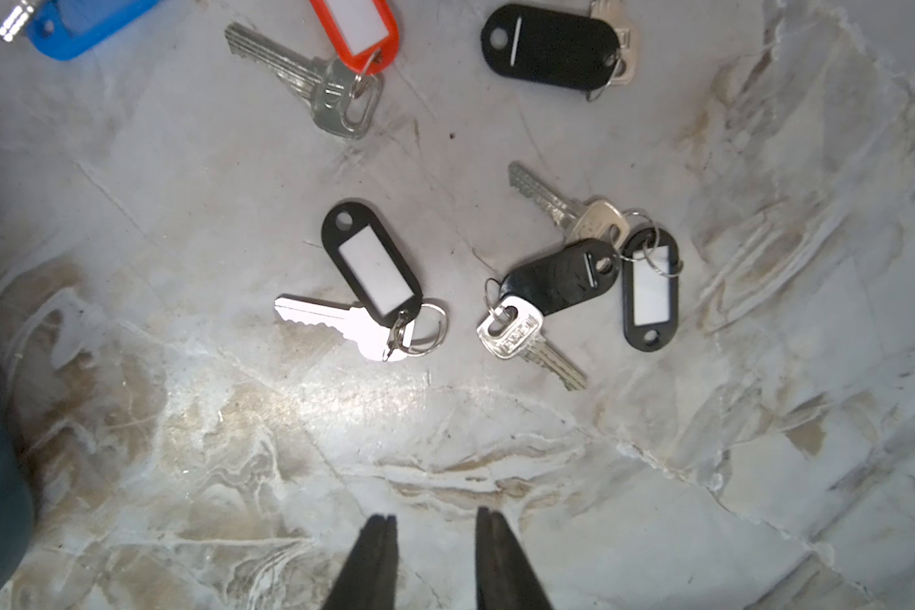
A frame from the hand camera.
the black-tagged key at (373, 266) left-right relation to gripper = left
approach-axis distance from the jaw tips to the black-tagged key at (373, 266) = 86 mm
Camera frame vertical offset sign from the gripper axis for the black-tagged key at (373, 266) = up
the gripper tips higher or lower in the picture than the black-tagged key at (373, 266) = lower
